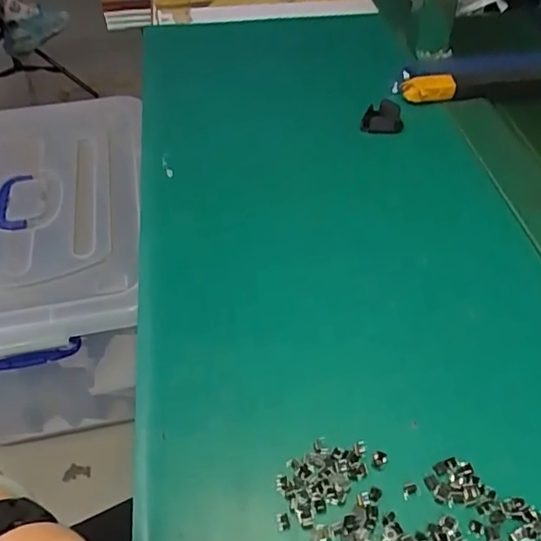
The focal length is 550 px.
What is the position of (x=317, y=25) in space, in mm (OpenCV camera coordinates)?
(62, -324, 727)

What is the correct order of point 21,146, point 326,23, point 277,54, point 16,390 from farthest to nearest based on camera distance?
point 21,146
point 16,390
point 277,54
point 326,23

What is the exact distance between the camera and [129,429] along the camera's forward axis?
3.770 feet

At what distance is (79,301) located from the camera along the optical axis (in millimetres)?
847

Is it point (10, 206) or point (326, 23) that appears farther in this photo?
point (10, 206)

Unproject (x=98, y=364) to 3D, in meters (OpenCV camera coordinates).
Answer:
(-0.326, 0.178, 1.040)

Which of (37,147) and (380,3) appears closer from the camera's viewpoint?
(380,3)

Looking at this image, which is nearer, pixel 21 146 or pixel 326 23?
pixel 326 23

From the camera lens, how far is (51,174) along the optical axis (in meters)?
1.096

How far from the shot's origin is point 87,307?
0.842m

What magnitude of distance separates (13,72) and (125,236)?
4.550ft

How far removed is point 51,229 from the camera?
0.978 m

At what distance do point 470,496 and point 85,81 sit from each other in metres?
2.002

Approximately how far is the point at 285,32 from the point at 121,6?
22.7cm

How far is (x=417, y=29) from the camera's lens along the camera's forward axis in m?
0.606

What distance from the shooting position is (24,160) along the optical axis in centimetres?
114.2

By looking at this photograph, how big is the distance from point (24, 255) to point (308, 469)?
0.774 meters

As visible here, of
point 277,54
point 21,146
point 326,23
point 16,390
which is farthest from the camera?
point 21,146

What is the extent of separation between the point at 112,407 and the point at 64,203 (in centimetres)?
41.5

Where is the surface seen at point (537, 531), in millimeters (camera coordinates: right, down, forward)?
(138, 135, 283)

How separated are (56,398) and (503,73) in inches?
36.05

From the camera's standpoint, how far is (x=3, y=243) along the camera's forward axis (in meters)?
0.968

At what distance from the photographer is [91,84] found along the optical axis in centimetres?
199.8
